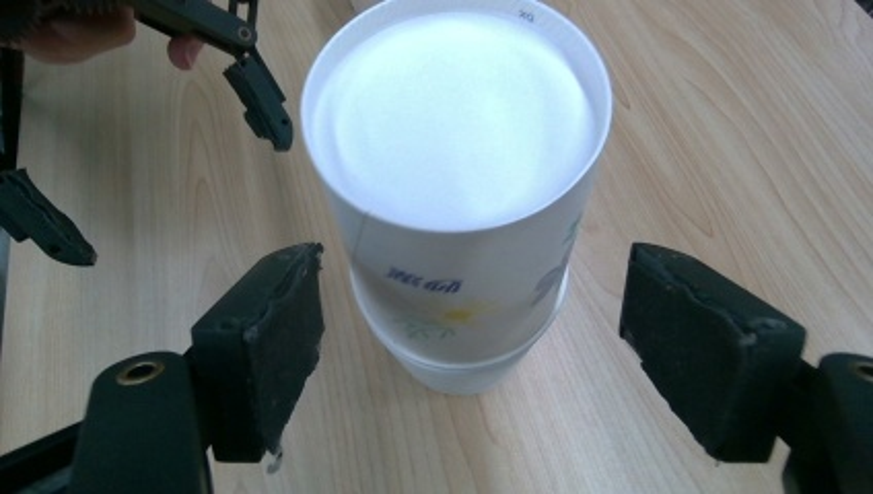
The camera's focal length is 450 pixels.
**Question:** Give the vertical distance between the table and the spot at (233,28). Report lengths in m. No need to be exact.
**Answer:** About 0.12 m

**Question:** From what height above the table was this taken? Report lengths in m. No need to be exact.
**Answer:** About 0.24 m

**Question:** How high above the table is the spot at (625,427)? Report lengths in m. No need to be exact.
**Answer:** About 0.00 m

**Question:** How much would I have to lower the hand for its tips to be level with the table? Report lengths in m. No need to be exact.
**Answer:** About 0.14 m

